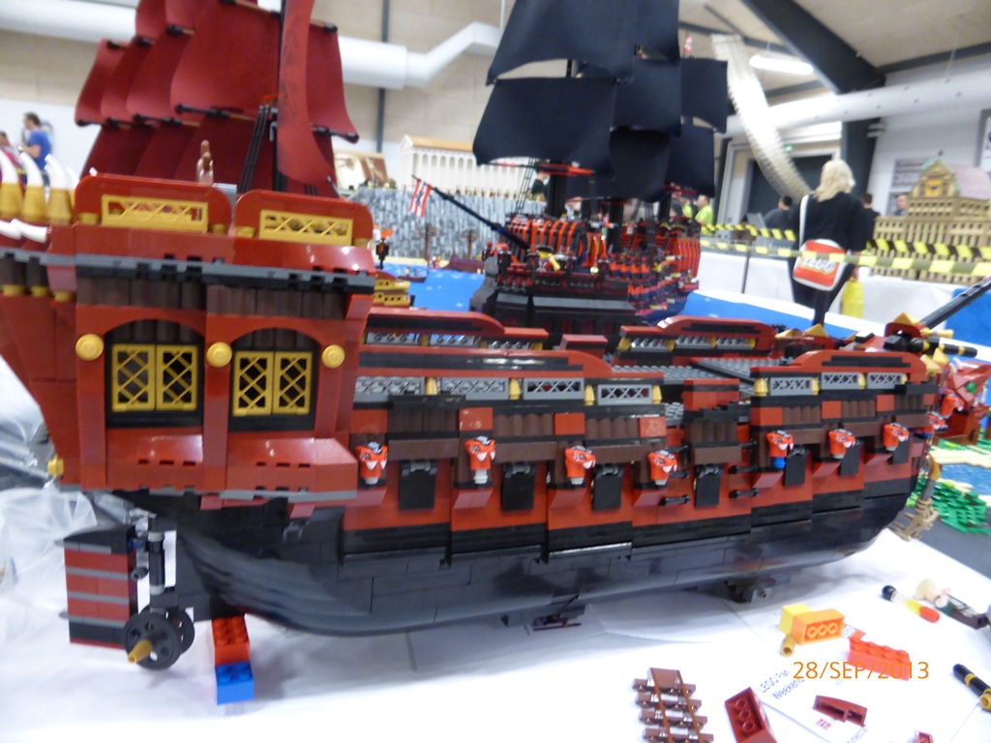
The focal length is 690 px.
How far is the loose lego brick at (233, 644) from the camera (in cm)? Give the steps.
Opposite edges: (231, 617), (230, 664)
Actual size ≈ 2.4 cm
Size in pixels = sqrt((231 - 230)^2 + (664 - 617)^2) = 47 px
Depth = focal length * actual size / size in pixels = 690 * 2.4 / 47 = 35.2 cm
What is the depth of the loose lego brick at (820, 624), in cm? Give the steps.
Opposite edges: (788, 634), (844, 624)
Actual size ≈ 3.5 cm
Size in pixels = sqrt((844 - 788)^2 + (634 - 624)^2) = 57 px
Depth = focal length * actual size / size in pixels = 690 * 3.5 / 57 = 42.4 cm
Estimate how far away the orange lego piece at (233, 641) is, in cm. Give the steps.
Opposite edges: (231, 616), (231, 664)
Actual size ≈ 2.4 cm
Size in pixels = 664 - 616 = 48 px
Depth = focal length * actual size / size in pixels = 690 * 2.4 / 48 = 34.5 cm
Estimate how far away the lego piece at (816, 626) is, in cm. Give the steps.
Opposite edges: (788, 634), (844, 625)
Actual size ≈ 3.5 cm
Size in pixels = sqrt((844 - 788)^2 + (634 - 625)^2) = 57 px
Depth = focal length * actual size / size in pixels = 690 * 3.5 / 57 = 42.4 cm
